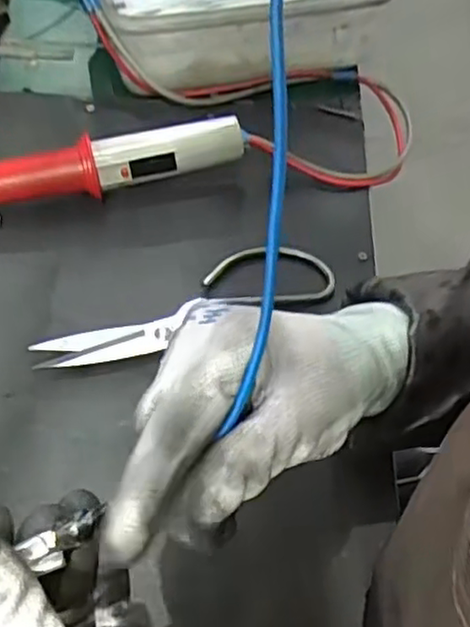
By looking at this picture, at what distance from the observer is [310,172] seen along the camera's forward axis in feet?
1.723

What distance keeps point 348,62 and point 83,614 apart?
49.5cm

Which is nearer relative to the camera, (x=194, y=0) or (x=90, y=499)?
(x=90, y=499)

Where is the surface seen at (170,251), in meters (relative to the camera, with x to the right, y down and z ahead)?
(-0.047, -0.040, 0.487)

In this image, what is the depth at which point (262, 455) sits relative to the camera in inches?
9.42

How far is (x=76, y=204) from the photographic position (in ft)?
1.633

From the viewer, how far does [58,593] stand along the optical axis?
252 millimetres

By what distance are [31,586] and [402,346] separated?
18.2cm

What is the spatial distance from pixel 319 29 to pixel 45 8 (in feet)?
0.787

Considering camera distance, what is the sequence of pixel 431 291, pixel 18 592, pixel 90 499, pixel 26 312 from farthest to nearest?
pixel 26 312 > pixel 431 291 > pixel 90 499 > pixel 18 592

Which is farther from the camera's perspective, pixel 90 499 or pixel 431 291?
pixel 431 291

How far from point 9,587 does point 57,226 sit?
1.050ft

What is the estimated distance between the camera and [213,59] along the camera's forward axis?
0.560 metres

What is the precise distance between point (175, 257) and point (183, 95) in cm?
15.1

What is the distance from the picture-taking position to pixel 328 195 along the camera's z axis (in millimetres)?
523

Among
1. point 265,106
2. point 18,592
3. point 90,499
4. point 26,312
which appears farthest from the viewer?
point 265,106

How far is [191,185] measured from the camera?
0.515 meters

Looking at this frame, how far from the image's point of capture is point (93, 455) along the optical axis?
1.271 feet

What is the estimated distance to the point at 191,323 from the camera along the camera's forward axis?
26.7cm

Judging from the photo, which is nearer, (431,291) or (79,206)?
(431,291)

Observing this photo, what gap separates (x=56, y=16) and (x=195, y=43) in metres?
0.161

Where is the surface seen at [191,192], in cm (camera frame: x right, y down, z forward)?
(-3.3, -8.4, 51.6)

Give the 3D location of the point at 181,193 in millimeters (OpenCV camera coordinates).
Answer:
(-40, -83, 515)
